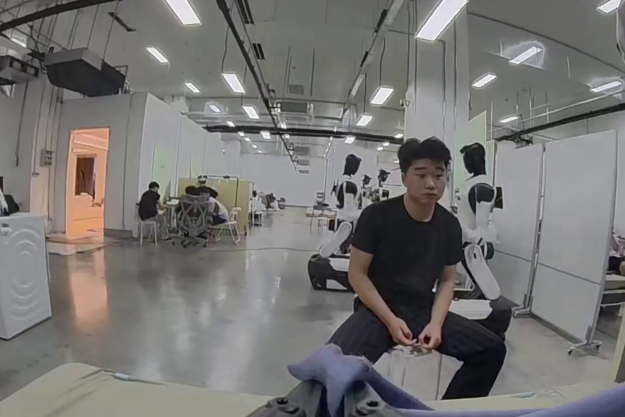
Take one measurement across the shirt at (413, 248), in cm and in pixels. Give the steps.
Physical size ≈ 45.1 cm
Edges: (368, 273), (459, 224)
Apparent size = √((459 - 368)² + (273 - 224)²) = 103 px
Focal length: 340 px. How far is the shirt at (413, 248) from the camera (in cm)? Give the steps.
Depth = focal length × physical size / apparent size = 340 × 45.1 / 103 = 148.9 cm
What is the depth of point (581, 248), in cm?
242.4
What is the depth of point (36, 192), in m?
4.962
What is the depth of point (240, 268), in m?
4.670
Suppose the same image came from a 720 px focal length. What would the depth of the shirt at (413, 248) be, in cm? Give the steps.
Depth = focal length × physical size / apparent size = 720 × 45.1 / 103 = 315.3 cm
